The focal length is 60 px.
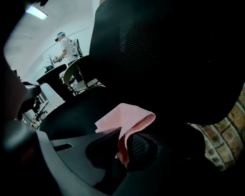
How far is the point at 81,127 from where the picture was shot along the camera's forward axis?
0.499ft

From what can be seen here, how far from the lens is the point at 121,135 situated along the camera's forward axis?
3.47 inches

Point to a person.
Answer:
(68,45)

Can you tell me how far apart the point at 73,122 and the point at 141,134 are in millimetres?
225

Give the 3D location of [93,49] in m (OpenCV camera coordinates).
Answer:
(-0.126, -0.203, 0.181)

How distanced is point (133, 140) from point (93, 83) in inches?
29.40

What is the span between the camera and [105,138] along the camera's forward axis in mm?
62

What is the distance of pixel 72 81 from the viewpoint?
130.3 cm

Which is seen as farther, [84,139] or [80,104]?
[80,104]

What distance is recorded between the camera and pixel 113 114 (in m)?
0.135

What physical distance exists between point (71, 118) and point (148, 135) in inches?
10.05

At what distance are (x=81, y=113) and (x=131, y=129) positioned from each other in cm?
20.0

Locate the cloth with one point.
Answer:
[128,117]

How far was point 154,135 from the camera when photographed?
68mm

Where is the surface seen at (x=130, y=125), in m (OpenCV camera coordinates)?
(0.012, 0.047, 0.092)

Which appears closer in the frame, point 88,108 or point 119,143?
point 119,143

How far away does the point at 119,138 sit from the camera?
88mm

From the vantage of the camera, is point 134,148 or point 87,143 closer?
point 87,143

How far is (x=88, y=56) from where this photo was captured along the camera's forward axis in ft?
1.414
